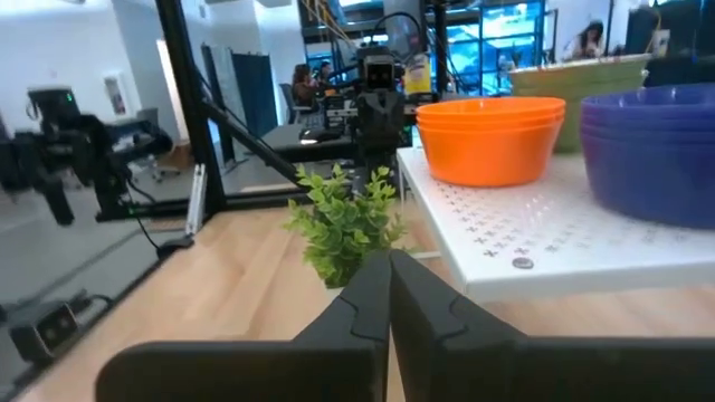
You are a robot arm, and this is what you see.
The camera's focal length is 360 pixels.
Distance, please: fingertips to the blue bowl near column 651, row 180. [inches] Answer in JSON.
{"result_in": 6.7}
